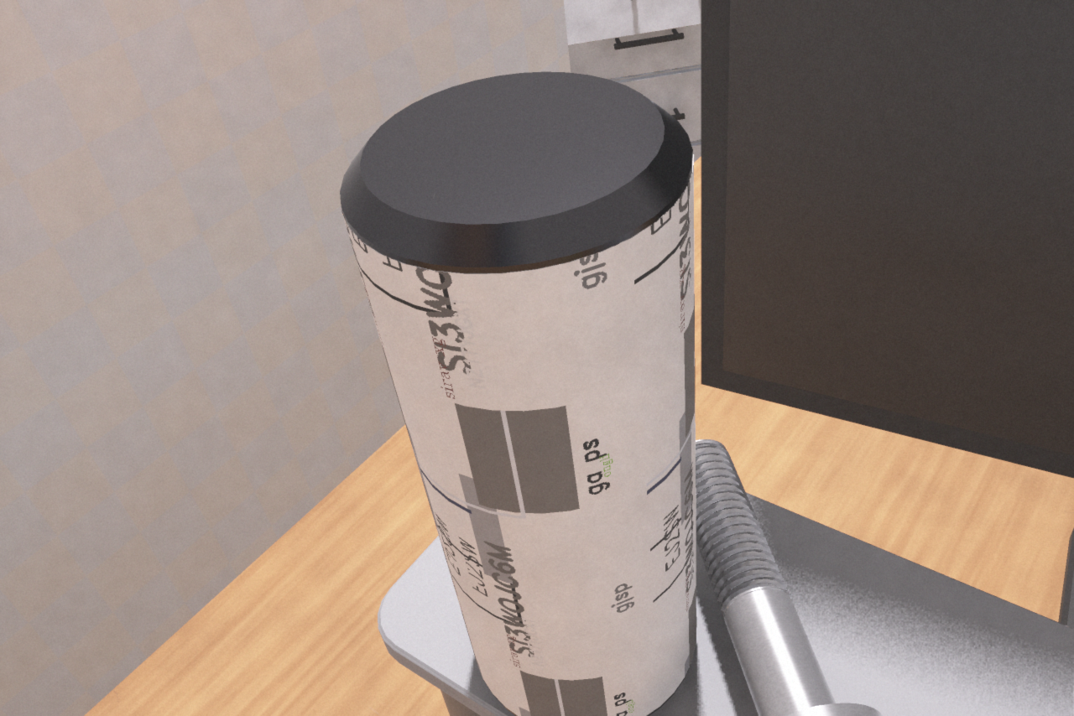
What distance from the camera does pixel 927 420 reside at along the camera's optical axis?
1.083 feet

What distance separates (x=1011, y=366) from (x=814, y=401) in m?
0.071

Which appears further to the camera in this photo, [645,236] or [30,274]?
[30,274]

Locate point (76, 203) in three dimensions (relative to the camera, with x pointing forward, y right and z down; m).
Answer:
(0.595, -0.295, -0.099)

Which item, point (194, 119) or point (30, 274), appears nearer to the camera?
point (30, 274)

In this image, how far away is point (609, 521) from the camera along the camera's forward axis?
156 mm

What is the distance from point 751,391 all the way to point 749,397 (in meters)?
0.150

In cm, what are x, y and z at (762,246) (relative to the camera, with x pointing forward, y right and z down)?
(31.5, 7.7, -3.8)

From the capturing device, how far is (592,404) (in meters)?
0.138

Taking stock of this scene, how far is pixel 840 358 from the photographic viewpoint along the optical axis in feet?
1.083

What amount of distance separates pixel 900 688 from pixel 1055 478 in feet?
0.955

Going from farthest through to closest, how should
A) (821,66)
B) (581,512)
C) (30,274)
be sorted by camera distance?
1. (30,274)
2. (821,66)
3. (581,512)

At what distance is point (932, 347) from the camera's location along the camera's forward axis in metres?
0.309

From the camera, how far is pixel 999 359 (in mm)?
300

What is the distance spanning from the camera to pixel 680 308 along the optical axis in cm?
14.1

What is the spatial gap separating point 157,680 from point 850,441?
0.352 metres

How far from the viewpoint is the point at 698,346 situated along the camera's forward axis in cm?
54.4
